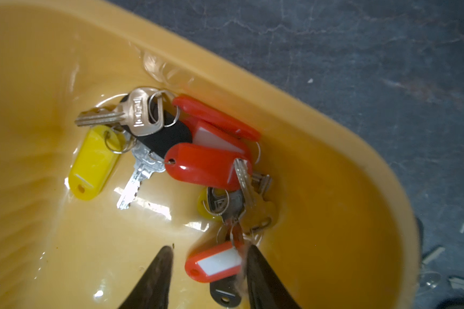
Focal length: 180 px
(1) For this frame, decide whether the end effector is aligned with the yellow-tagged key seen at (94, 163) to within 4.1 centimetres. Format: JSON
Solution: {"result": false}
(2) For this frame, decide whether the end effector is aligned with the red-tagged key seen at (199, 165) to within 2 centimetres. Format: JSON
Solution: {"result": false}
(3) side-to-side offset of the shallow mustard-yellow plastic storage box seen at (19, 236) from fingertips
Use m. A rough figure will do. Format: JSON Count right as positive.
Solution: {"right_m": -0.12}
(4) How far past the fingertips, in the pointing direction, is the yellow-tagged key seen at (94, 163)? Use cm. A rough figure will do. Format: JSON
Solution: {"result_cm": 3}
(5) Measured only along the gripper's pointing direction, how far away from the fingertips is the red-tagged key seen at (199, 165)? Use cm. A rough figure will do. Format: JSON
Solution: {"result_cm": 2}
